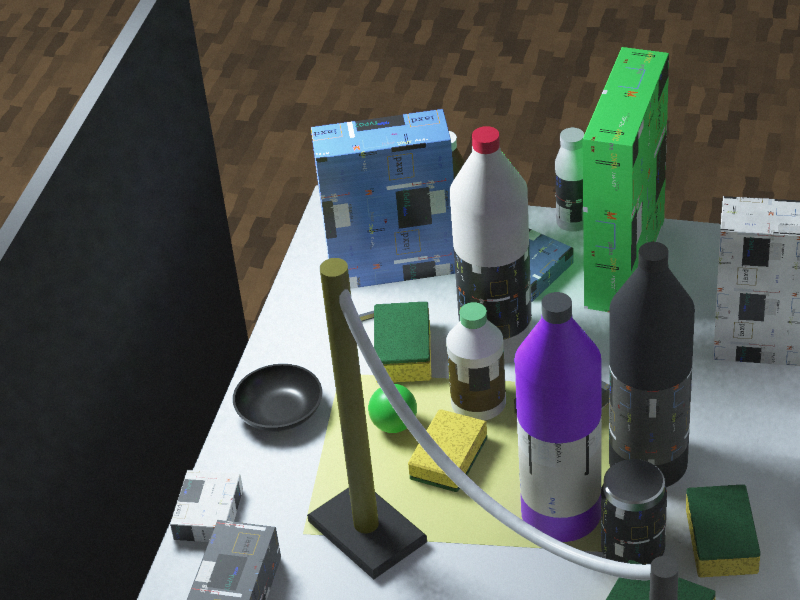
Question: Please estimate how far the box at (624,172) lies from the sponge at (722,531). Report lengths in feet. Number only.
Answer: 1.4

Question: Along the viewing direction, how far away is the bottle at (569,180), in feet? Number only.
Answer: 7.7

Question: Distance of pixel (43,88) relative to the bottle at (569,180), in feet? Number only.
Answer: 6.5

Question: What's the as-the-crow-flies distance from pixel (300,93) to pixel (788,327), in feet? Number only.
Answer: 6.5

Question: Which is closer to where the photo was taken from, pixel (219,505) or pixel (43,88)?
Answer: pixel (219,505)

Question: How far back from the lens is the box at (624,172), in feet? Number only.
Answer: 7.0

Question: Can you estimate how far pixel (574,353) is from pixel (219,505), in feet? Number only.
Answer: 1.5

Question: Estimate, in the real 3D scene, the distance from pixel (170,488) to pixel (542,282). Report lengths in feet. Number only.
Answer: 1.9

